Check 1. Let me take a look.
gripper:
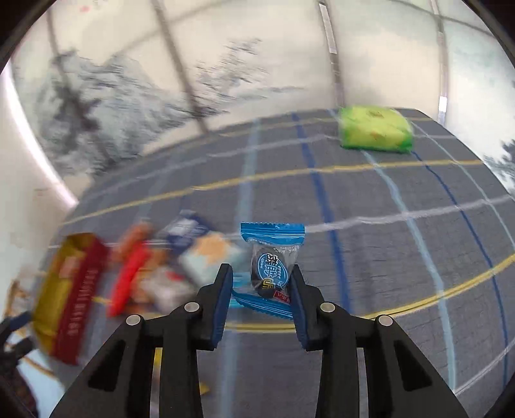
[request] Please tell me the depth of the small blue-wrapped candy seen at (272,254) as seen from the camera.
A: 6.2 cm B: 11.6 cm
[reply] B
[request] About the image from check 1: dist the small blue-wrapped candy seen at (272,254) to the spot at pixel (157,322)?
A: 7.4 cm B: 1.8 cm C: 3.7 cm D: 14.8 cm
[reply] A
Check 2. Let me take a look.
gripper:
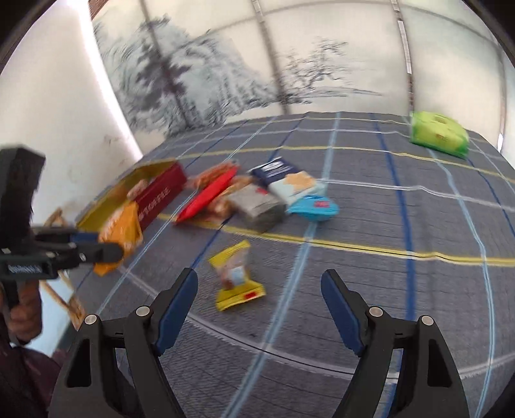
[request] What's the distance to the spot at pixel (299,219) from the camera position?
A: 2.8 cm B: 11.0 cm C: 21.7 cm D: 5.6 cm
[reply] C
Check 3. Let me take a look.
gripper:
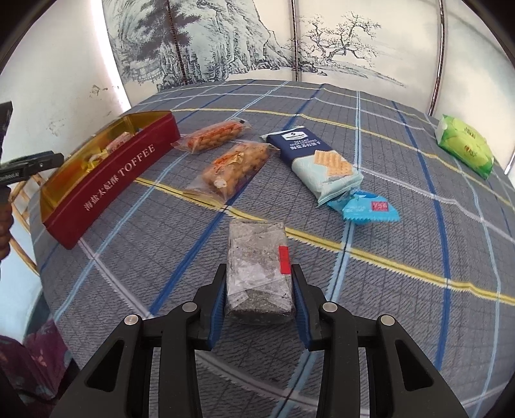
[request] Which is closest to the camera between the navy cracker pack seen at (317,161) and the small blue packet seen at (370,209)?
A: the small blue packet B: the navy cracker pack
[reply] A
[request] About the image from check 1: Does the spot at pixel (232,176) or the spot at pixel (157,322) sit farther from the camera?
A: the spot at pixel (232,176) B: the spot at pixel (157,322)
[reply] A
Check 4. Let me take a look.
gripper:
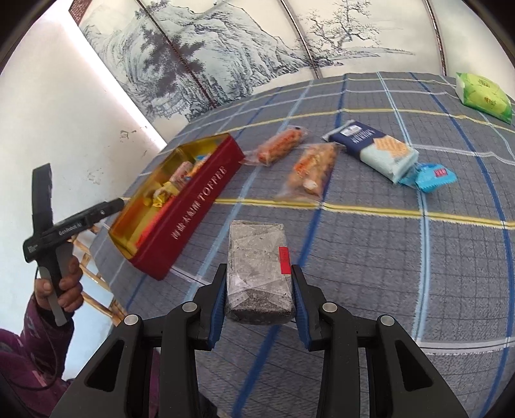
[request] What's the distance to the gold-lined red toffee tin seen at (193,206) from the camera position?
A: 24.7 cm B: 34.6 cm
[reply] A
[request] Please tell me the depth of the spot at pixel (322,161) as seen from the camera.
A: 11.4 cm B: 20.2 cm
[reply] B
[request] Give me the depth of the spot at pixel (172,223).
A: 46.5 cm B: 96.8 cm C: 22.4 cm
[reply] C
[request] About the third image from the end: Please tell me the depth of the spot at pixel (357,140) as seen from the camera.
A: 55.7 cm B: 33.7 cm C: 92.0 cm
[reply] B
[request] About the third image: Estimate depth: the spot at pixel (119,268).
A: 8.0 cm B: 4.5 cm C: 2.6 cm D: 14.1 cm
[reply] D
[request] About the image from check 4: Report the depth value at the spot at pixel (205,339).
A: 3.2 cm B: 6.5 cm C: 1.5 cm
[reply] B
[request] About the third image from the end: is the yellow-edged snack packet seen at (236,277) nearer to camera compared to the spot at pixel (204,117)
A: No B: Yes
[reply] B
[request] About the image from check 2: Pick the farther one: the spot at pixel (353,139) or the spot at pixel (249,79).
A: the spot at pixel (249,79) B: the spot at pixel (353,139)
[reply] A
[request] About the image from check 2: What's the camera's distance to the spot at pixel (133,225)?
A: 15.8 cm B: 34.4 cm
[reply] A
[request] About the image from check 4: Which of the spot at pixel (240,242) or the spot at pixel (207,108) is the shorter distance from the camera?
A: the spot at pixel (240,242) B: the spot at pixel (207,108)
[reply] A
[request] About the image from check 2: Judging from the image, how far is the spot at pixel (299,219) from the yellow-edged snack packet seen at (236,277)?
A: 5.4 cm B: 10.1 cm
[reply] B
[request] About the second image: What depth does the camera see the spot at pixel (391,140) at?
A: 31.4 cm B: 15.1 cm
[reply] A
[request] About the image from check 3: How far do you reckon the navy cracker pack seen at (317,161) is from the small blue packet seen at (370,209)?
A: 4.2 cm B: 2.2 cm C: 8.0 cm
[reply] C
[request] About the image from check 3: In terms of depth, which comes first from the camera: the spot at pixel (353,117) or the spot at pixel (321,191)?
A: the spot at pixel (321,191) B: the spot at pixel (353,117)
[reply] A
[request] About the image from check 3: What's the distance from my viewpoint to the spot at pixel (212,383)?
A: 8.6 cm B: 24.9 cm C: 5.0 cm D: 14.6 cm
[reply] A
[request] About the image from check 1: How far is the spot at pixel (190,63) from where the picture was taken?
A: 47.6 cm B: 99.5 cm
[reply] A
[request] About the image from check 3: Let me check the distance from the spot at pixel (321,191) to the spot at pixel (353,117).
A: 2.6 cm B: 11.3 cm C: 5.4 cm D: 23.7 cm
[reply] D
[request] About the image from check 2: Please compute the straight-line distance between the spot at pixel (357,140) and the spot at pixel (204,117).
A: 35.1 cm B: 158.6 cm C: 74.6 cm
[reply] C
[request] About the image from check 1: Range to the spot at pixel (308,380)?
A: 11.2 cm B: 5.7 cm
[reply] A
